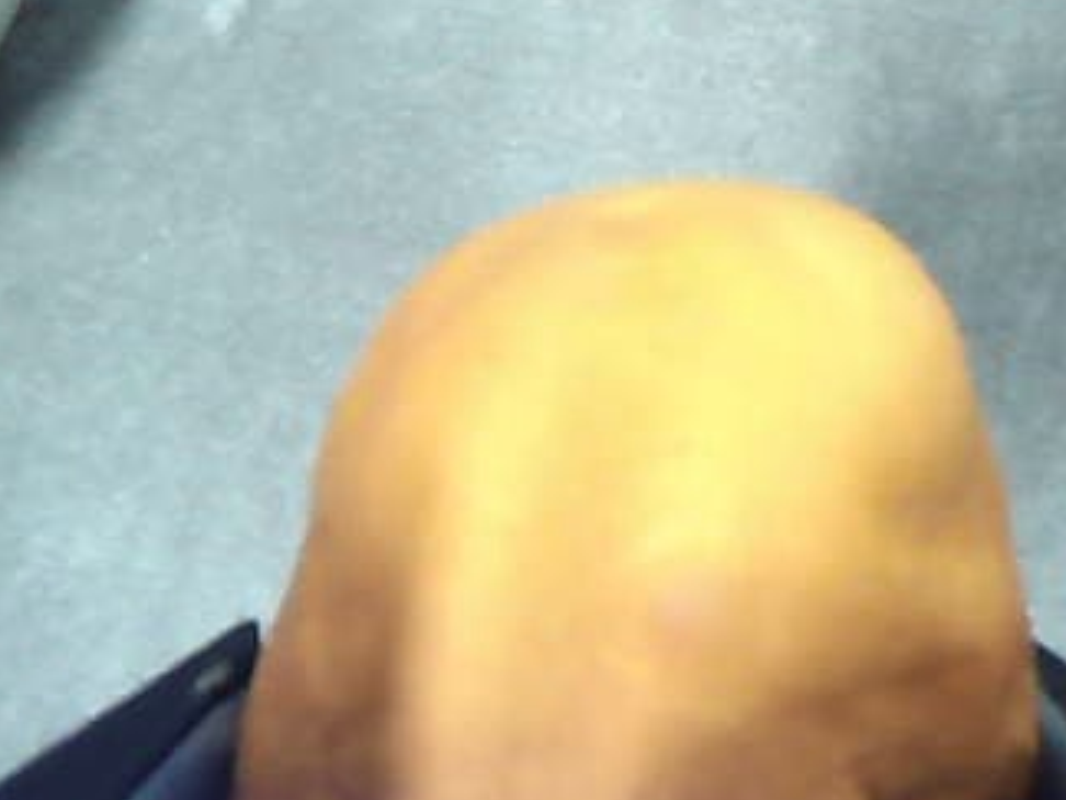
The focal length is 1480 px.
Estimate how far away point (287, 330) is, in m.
0.273
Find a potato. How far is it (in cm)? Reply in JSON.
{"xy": [649, 574], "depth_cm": 8.7}
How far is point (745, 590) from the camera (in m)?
0.087
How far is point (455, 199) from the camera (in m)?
0.271
